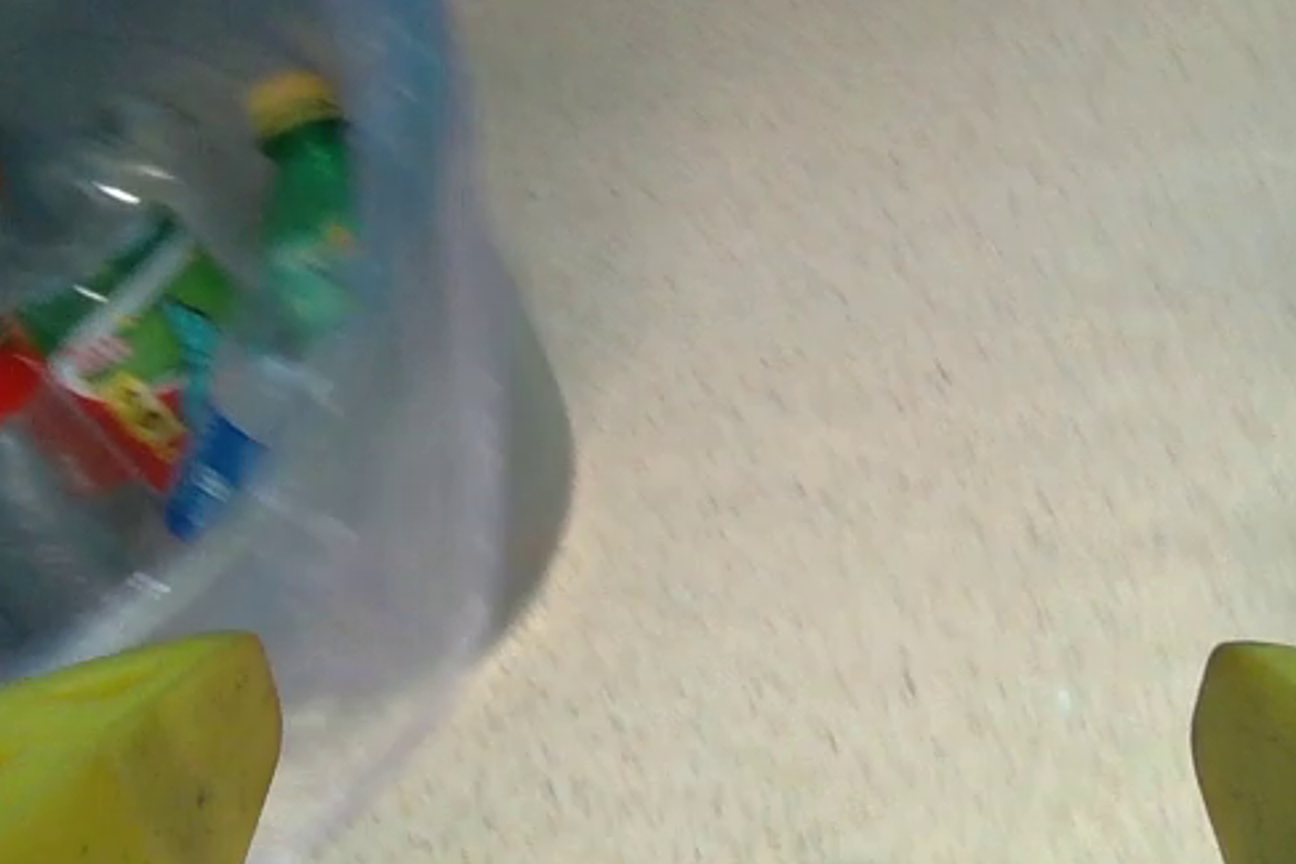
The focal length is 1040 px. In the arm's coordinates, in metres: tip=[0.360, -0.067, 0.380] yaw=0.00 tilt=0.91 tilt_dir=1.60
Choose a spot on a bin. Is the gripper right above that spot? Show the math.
Bin: at (438, 476)
Going straight down, the gripper lands at: (772, 774)
Offset right in the picture ≈ -0.073 m
Offset up in the picture ≈ 0.058 m
Picture right, in the arm's axes = (cos(yaw), sin(yaw)) = (cos(0.00), sin(0.00)) = (1.000, 0.000)
Picture up, in the arm's axes = (-sin(yaw), cos(yaw)) = (0.000, 1.000)
Move = offset right × picture right + offset up × picture up = -0.073 × (1.000, 0.000) + 0.058 × (0.000, 1.000) = (-0.073, 0.058) m
Target = tip + move = (0.360, -0.067) + (-0.073, 0.058) = (0.287, -0.009) m
Length of the move = √((-0.073)² + 0.058²) = 0.093 m
Lined up (within 0.02 m)? 0.093 ≥ 0.02, so no
